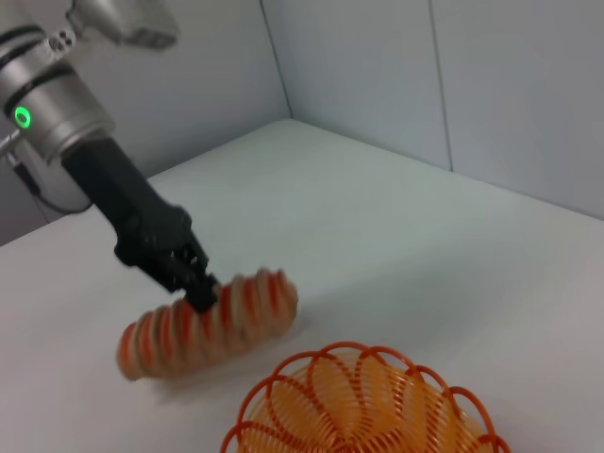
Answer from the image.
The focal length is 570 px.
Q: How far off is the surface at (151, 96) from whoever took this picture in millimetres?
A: It's 893 mm away.
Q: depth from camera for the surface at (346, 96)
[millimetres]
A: It's roughly 789 mm from the lens.
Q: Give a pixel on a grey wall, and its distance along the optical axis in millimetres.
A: (396, 75), 660 mm
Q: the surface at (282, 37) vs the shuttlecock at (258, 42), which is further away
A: I don't see a shuttlecock.
